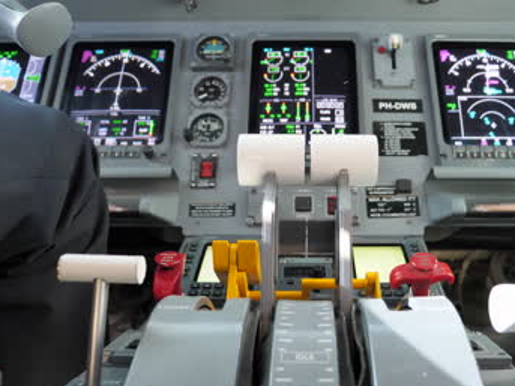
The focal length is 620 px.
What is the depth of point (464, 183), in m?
0.950
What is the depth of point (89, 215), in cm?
63.6
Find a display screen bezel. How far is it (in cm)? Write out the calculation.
Pixel: (113, 45)
Opposite edges: (65, 65), (171, 83)
Size in the image = sqrt((171 - 65)^2 + (83 - 65)^2) = 108 px
Physical size: about 18.4 cm
Depth = focal length * physical size / size in the image = 620 * 18.4 / 108 = 105.6 cm
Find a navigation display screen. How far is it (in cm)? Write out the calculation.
Pixel: (120, 90)
Opposite edges: (116, 144), (123, 42)
Size in the image = sqrt((123 - 116)^2 + (144 - 42)^2) = 102 px
Physical size: about 17.1 cm
Depth = focal length * physical size / size in the image = 620 * 17.1 / 102 = 103.9 cm
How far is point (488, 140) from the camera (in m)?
0.992
